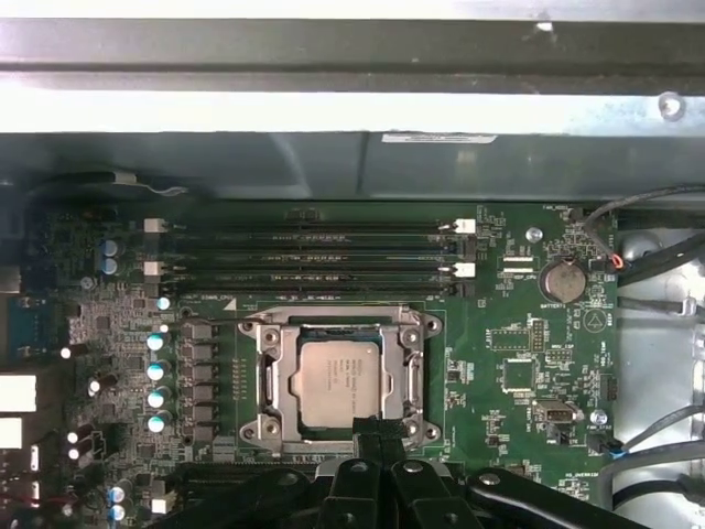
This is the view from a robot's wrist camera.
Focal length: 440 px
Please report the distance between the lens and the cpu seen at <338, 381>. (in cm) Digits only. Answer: 22.0
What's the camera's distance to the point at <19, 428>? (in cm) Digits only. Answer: 19.9
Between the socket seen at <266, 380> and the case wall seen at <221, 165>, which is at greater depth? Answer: socket
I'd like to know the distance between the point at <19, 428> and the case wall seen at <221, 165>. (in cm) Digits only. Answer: 15.6
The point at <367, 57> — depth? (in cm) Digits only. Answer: 7.4
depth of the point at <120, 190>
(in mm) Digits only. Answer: 200
